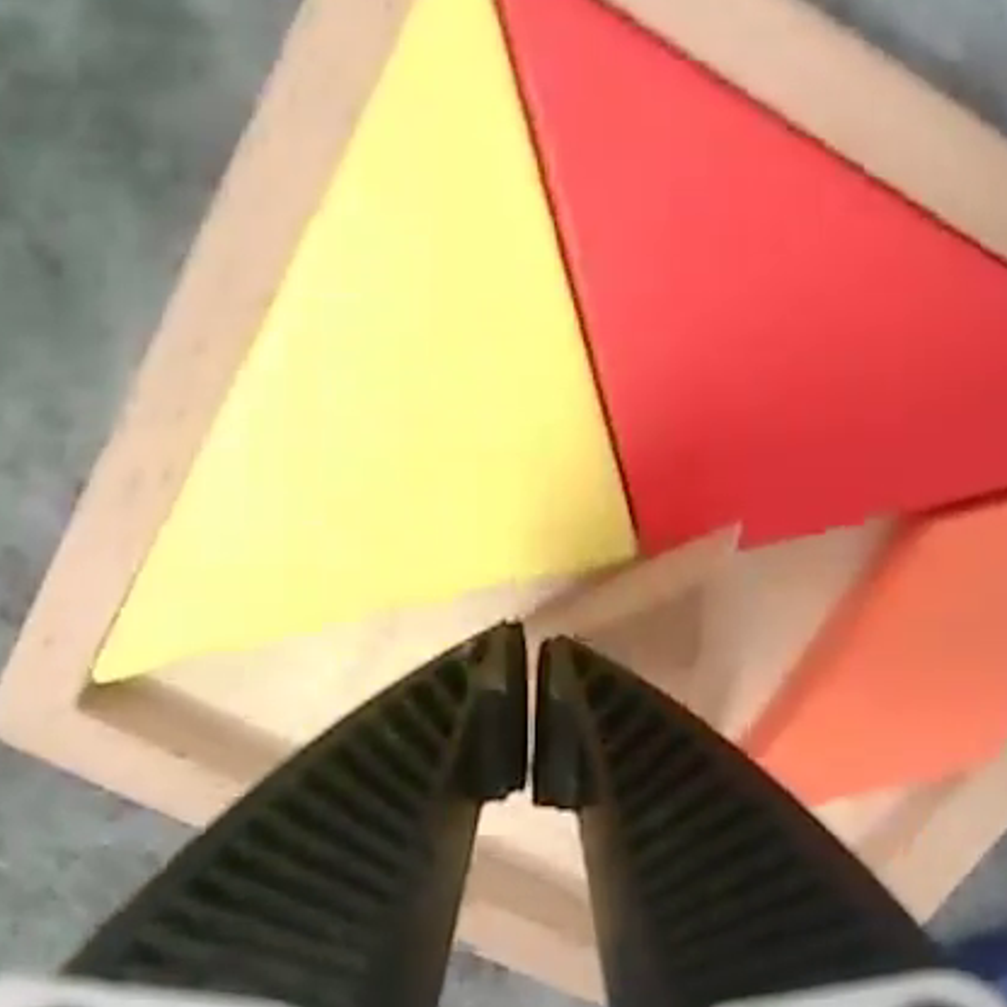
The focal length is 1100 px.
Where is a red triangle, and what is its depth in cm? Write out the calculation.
Pixel: (816, 359)
Edge pixels: (640, 528), (868, 177)
Apparent size = √((868 − 640)² + (528 − 177)²) = 419 px
Real size ≈ 4.6 cm
Depth = focal length × real size / apparent size = 1100 × 4.6 / 419 = 12.1 cm
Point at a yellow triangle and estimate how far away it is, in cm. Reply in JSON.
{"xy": [407, 449], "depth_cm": 12.6}
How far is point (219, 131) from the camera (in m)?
0.125
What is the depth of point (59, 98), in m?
0.124
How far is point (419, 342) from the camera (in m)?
0.121
